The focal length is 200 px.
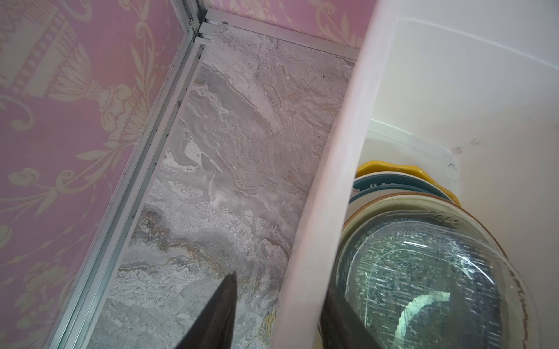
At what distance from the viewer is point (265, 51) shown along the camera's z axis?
30.7 cm

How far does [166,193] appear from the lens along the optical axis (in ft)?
0.83

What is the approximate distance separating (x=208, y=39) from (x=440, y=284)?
1.373 feet

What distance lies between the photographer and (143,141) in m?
0.30

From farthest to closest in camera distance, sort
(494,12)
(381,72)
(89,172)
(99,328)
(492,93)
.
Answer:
(89,172), (99,328), (492,93), (494,12), (381,72)

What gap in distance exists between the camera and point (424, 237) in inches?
7.14

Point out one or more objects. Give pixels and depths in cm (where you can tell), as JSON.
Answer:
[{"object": "clear glass plate", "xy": [423, 272]}, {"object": "teal-patterned plate", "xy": [392, 184], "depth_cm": 20.3}, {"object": "cream brown-rimmed plate", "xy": [423, 199], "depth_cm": 18.2}, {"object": "yellow plate", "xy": [390, 167], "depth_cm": 21.5}]

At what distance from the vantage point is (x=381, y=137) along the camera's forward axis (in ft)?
0.92

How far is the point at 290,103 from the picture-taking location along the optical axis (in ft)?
0.95

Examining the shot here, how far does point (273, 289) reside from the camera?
0.770 ft

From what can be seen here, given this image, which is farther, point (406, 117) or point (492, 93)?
point (406, 117)

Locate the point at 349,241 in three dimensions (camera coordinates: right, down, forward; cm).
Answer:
(6.6, 5.9, 17.7)

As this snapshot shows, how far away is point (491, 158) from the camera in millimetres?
234

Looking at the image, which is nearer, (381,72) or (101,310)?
(381,72)

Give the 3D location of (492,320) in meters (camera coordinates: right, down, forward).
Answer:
(0.185, 0.120, 0.168)

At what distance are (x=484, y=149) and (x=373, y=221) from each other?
19.1 cm

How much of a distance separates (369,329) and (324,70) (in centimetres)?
30.5

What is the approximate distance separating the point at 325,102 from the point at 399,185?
0.15m
